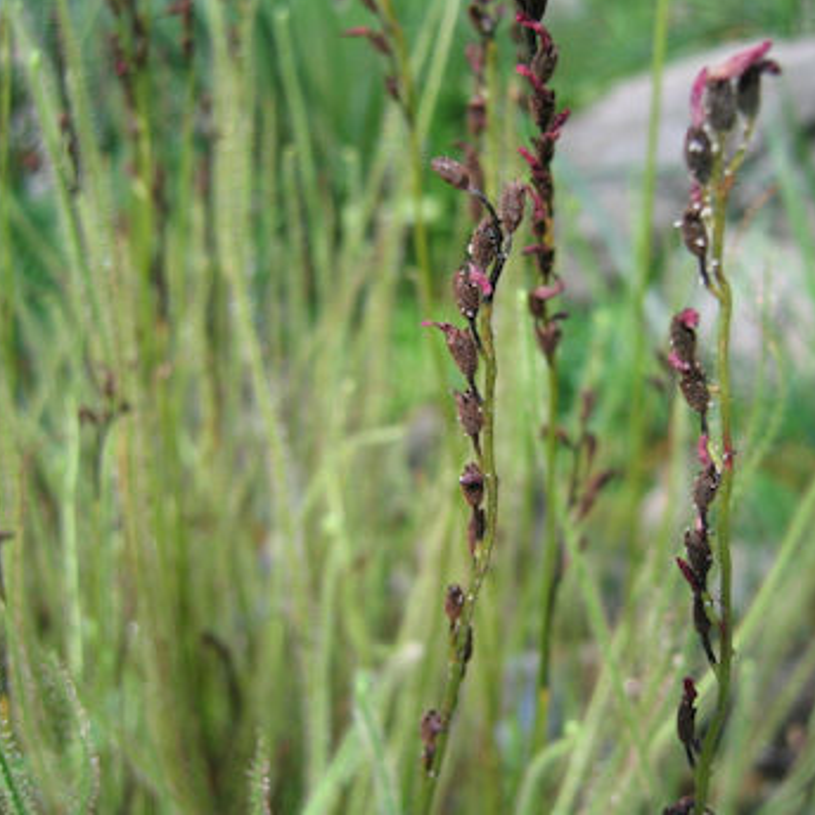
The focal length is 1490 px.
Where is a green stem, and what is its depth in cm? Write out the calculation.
Location: (550, 560)
Endpoints: (536, 749), (555, 366)
Apparent span = √((555 - 536)² + (749 - 366)²) = 383 px
Physical span ≈ 6.7 cm
Depth = focal length × physical span / apparent span = 1490 × 6.7 / 383 = 26.1 cm
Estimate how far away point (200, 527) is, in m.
0.314
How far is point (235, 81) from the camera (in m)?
0.287
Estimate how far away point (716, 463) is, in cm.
22.3
